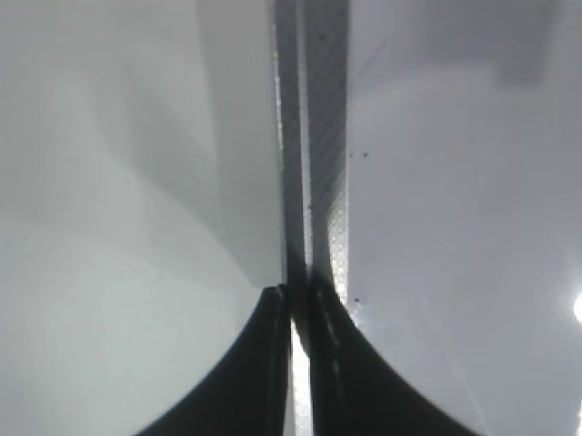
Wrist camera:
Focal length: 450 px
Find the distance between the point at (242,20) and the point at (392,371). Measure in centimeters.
8.1 cm
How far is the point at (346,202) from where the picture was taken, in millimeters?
121 mm
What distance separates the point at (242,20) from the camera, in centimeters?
10.4 cm
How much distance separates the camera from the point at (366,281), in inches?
5.2 in
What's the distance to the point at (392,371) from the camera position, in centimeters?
8.0 cm
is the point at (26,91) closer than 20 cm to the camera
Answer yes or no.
Yes
